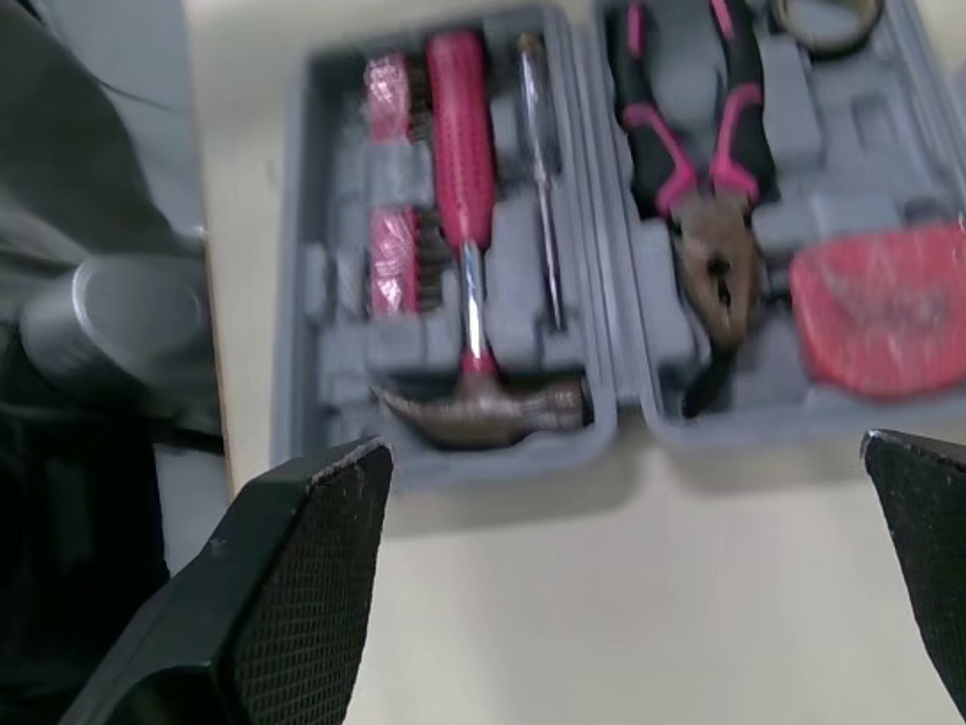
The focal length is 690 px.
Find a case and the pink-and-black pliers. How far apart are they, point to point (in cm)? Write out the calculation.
Case: at (888, 142), depth: about 24.4 cm
Pink-and-black pliers: at (706, 213), depth: about 24.1 cm
Gap in the image plane: about 7.1 cm
Depth gap = 24.4 - 24.1 = 0.3 cm
Distance = sqrt(gap in the image plane^2 + depth gap^2) = sqrt(7.1^2 + 0.3^2) = 7.1 cm
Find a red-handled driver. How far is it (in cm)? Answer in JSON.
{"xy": [486, 417], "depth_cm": 22.9}
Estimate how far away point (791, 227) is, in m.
0.236
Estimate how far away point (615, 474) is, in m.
0.227
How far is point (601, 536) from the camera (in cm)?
22.3
